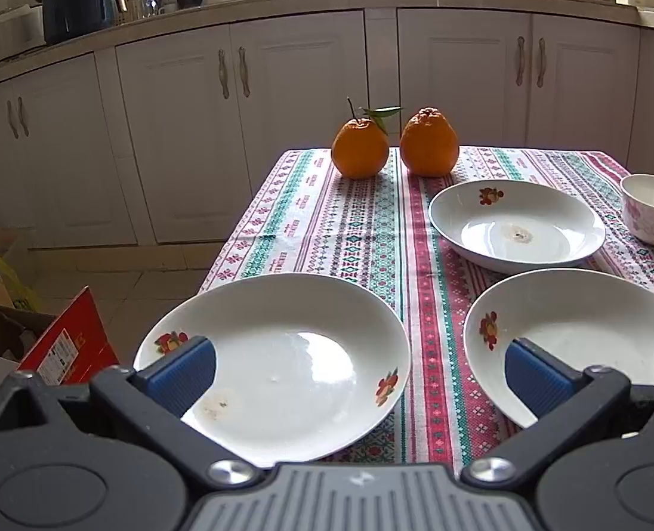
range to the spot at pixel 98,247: 1.490 meters.
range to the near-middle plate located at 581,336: 0.296 meters.
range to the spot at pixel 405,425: 0.260 meters.
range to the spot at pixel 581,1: 0.907 meters.
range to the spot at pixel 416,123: 0.555 meters.
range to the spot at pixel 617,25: 0.946 meters.
